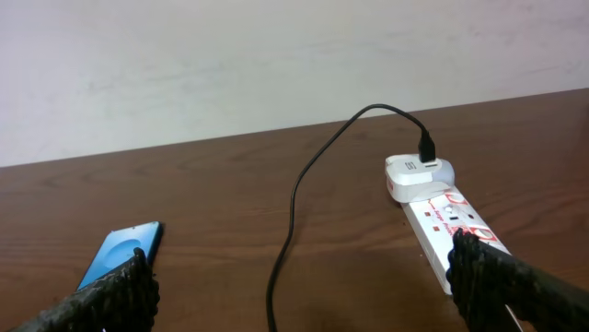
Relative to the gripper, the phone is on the left.
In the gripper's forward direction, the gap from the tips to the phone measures 23.6 centimeters.
